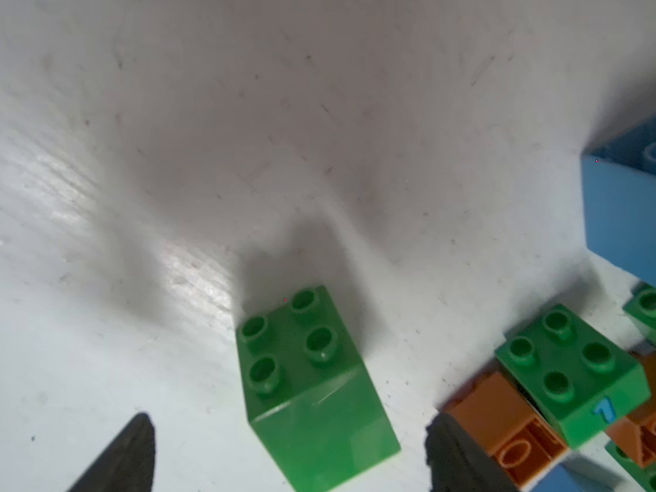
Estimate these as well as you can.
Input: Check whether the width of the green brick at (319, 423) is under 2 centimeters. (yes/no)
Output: no
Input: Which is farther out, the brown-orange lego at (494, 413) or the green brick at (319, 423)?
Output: brown-orange lego
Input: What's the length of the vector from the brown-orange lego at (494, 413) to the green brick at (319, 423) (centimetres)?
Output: 8.1
